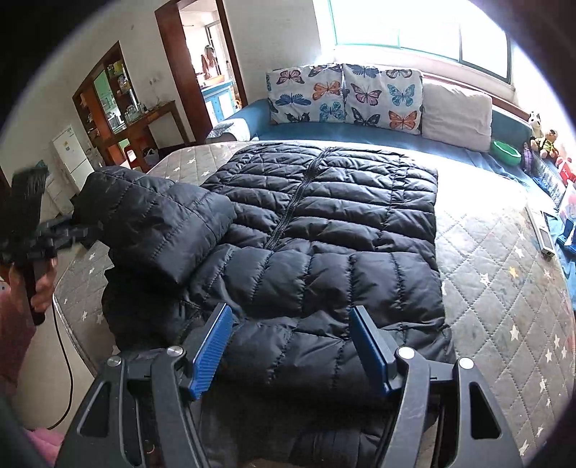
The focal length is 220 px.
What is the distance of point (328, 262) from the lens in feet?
0.672

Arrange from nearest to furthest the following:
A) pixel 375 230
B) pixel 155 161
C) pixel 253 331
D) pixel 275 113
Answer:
pixel 253 331, pixel 375 230, pixel 275 113, pixel 155 161

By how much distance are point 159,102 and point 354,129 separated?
2.111 m

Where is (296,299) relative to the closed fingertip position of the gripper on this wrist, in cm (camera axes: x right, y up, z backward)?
(0.7, -1.1, -5.7)

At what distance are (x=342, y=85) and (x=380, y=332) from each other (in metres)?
1.603

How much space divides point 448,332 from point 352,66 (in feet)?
5.214

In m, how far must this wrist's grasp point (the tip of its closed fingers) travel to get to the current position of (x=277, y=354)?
0.048

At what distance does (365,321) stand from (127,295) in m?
0.245

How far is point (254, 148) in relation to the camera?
469mm

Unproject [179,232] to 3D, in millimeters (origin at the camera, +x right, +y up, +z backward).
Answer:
(-106, 12, -199)

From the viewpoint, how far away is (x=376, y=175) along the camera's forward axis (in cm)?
33.0

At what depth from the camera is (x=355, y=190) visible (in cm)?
30.9

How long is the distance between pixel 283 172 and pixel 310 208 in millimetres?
113

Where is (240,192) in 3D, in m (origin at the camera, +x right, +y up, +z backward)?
(-0.078, 0.085, -0.351)

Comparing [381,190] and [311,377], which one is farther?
[381,190]

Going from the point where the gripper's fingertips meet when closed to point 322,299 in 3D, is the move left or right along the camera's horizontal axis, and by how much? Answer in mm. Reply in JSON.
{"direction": "right", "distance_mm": 28}

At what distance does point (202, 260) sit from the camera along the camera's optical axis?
0.729 feet

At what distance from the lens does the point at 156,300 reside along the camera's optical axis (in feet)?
0.638

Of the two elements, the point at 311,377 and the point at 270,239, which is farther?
the point at 270,239

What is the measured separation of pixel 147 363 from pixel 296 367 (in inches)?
4.02

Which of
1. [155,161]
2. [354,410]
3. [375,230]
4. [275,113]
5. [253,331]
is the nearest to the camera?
[354,410]

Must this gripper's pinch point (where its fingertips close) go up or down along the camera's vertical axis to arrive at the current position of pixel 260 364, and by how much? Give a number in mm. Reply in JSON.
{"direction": "down", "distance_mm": 50}

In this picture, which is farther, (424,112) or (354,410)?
(424,112)

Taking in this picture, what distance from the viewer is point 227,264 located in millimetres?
217

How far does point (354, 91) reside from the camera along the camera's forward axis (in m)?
1.183

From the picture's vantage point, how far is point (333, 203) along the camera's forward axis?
0.976 feet

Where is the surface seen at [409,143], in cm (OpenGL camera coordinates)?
(75.3, 62.7, -112.3)
